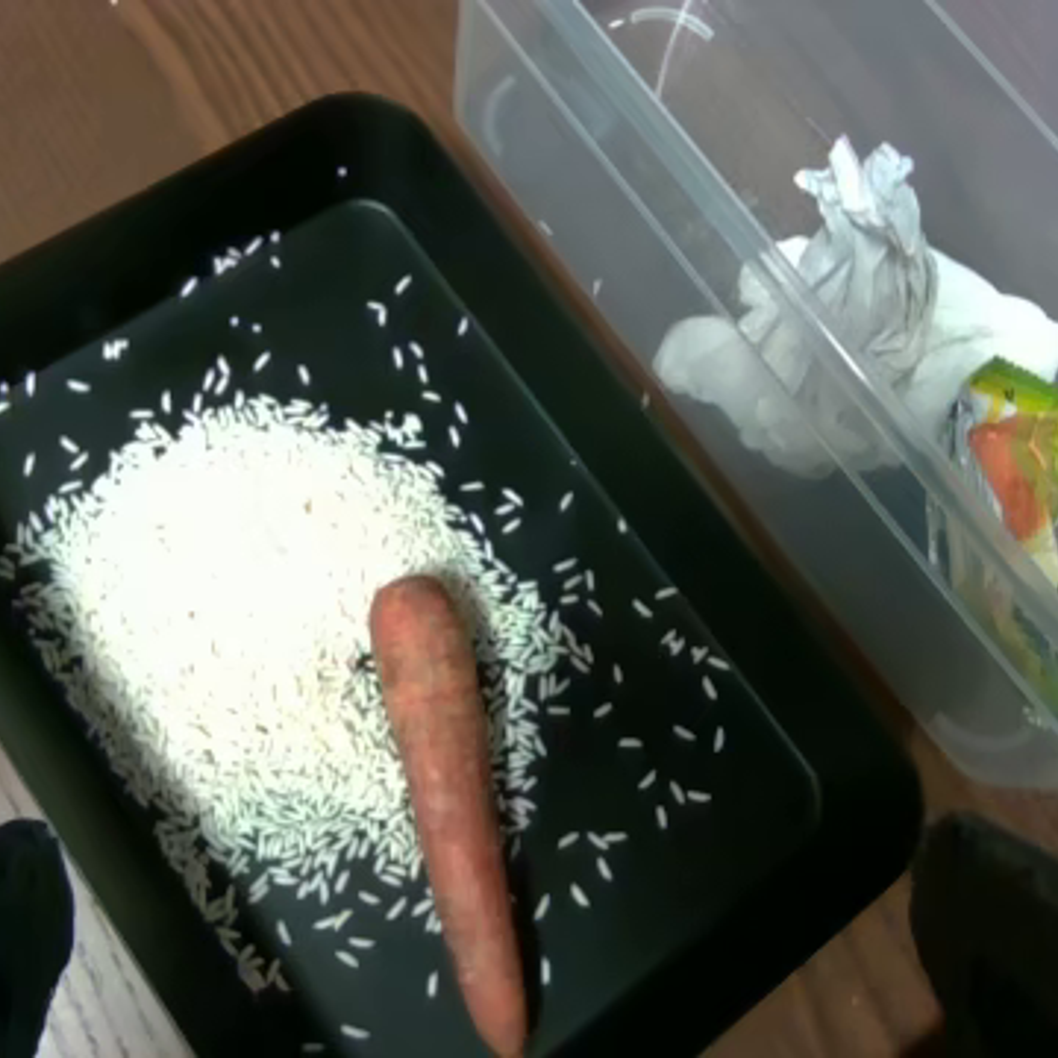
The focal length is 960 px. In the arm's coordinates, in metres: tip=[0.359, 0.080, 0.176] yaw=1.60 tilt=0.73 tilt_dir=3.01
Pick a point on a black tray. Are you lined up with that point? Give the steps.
Black tray: pixel (742, 883)
Where the gripper would land if lowered vertically: (385, 816)
Gap right in the image ~ 0.105 m
Gap up in the image ~ -0.018 m
Image right, in the arm's axes = (cos(yaw), sin(yaw)) = (cos(1.60), sin(1.60)) = (-0.029, 1.000)
Image up, in the arm's axes = (-sin(yaw), cos(yaw)) = (-1.000, -0.029)
Move = gap right * image right + gap up * image up = 0.105 * (-0.029, 1.000) + (-0.018) * (-1.000, -0.029) = (0.015, 0.106) m
Goal = tip + move = (0.359, 0.080) + (0.015, 0.106) = (0.374, 0.186) m
Length of the move = sqrt(0.015**2 + 0.106**2) = 0.107 m
Lined up (within 0.02 m)? 0.107 >= 0.02, so no
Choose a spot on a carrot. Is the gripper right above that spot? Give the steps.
Carrot: pixel (421, 642)
Where the gripper would land if lowered vertically: (385, 816)
Gap right in the image ~ 0.007 m
Gap up in the image ~ 0.046 m
Image right, in the arm's axes = (cos(yaw), sin(yaw)) = (cos(1.60), sin(1.60)) = (-0.029, 1.000)
Image up, in the arm's axes = (-sin(yaw), cos(yaw)) = (-1.000, -0.029)
Move = gap right * image right + gap up * image up = 0.007 * (-0.029, 1.000) + 0.046 * (-1.000, -0.029) = (-0.046, 0.006) m
Goal = tip + move = (0.359, 0.080) + (-0.046, 0.006) = (0.313, 0.086) m
Length of the move = sqrt((-0.046)**2 + 0.006**2) = 0.046 m
Lined up (within 0.02 m)? 0.046 >= 0.02, so no
